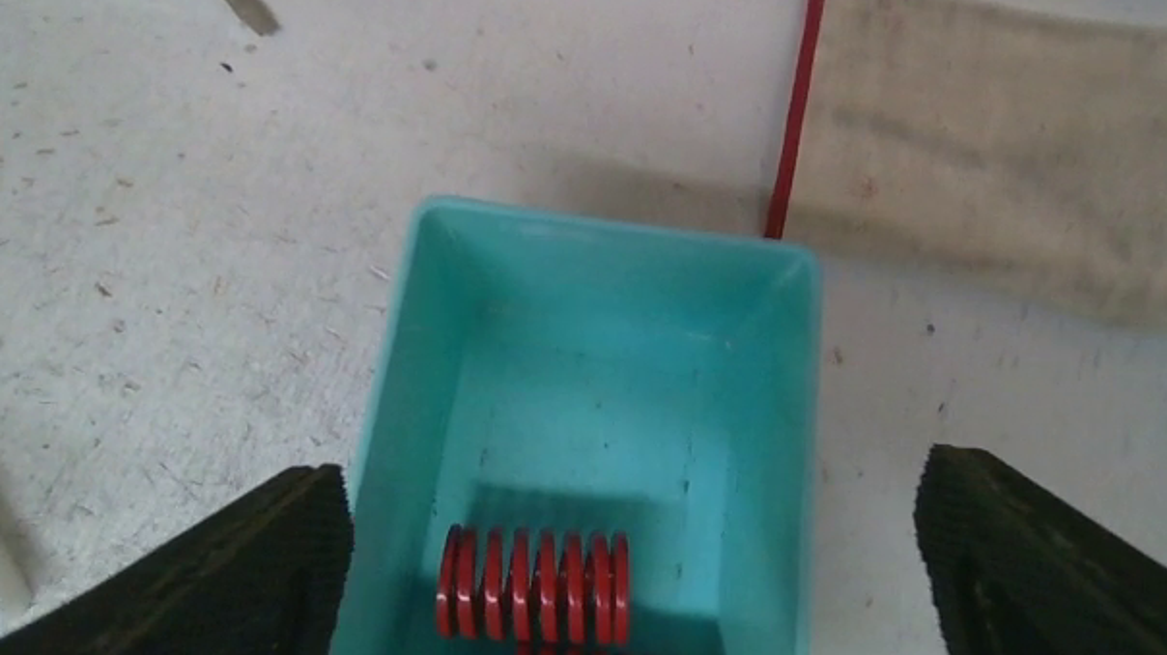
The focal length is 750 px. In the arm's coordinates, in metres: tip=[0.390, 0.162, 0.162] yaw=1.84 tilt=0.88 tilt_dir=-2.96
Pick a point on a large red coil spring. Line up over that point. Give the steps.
Large red coil spring: pixel (572, 596)
Spot straight below the gripper: (580, 528)
Offset right in the image ≈ -0.003 m
Offset up in the image ≈ -0.017 m
Image right, in the arm's axes = (cos(yaw), sin(yaw)) = (cos(1.84), sin(1.84)) = (-0.266, 0.964)
Image up, in the arm's axes = (-sin(yaw), cos(yaw)) = (-0.964, -0.266)
Move = offset right × image right + offset up × image up = -0.003 × (-0.266, 0.964) + (-0.017) × (-0.964, -0.266) = (0.017, 0.002) m
Goal = tip + move = (0.390, 0.162) + (0.017, 0.002) = (0.407, 0.164) m
Length of the move = √(0.017² + 0.002²) = 0.017 m
Lined up before the move (within 0.02 m)? 0.017 < 0.02, so yes
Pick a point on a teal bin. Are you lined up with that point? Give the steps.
Teal bin: pixel (607, 377)
Spot straight below the gripper: (580, 528)
Offset right in the image ≈ 0.008 m
Offset up in the image ≈ 0.048 m
Image right, in the arm's axes = (cos(yaw), sin(yaw)) = (cos(1.84), sin(1.84)) = (-0.266, 0.964)
Image up, in the arm's axes = (-sin(yaw), cos(yaw)) = (-0.964, -0.266)
Move = offset right × image right + offset up × image up = 0.008 × (-0.266, 0.964) + 0.048 × (-0.964, -0.266) = (-0.048, -0.005) m
Goal = tip + move = (0.390, 0.162) + (-0.048, -0.005) = (0.342, 0.157) m
Length of the move = √((-0.048)² + (-0.005)²) = 0.048 m
Lined up (within 0.02 m)? 0.048 ≥ 0.02, so no
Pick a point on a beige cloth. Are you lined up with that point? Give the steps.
Beige cloth: pixel (1046, 159)
Spot straight below the gripper: (580, 528)
Offset right in the image ≈ 0.167 m
Offset up in the image ≈ 0.127 m
Image right, in the arm's axes = (cos(yaw), sin(yaw)) = (cos(1.84), sin(1.84)) = (-0.266, 0.964)
Image up, in the arm's axes = (-sin(yaw), cos(yaw)) = (-0.964, -0.266)
Move = offset right × image right + offset up × image up = 0.167 × (-0.266, 0.964) + 0.127 × (-0.964, -0.266) = (-0.167, 0.127) m
Goal = tip + move = (0.390, 0.162) + (-0.167, 0.127) = (0.223, 0.289) m
Length of the move = √((-0.167)² + 0.127²) = 0.210 m
Lined up (within 0.02 m)? 0.210 ≥ 0.02, so no
